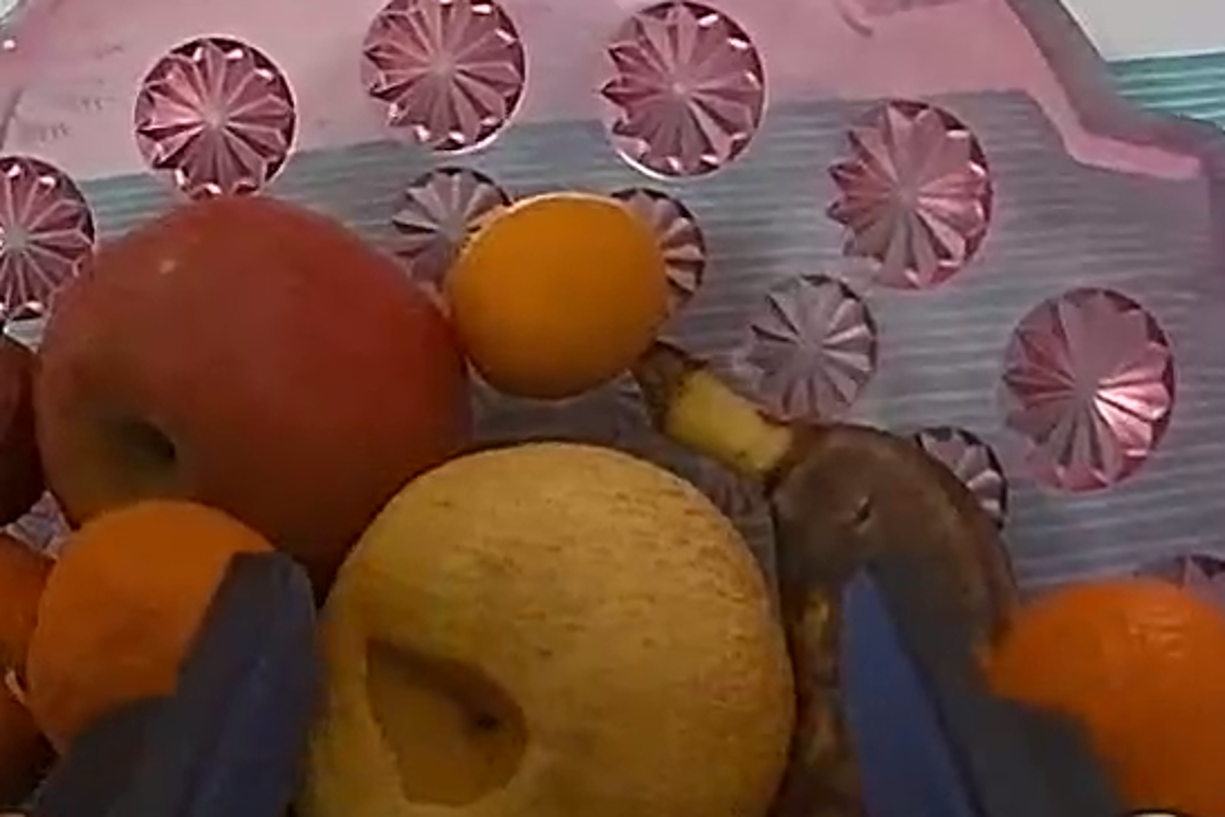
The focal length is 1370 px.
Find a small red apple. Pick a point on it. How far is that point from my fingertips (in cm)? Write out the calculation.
Where the fingertips would meet: pixel (586, 605), depth ≈ 12.9 cm
Small red apple: pixel (238, 360), depth ≈ 18.8 cm
Forward = object depth - fingertip depth = 18.8 - 12.9 = 5.9 cm
Right of the fingertips ≈ -4.8 cm
Down from the fingertips ≈ -1.8 cm
Total distance = √(forward² + right² + down²) = √(5.9² + (-4.8)² + (-1.8)²) = 7.8 cm
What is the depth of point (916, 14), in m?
0.206
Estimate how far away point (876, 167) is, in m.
0.216
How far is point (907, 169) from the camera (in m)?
0.212
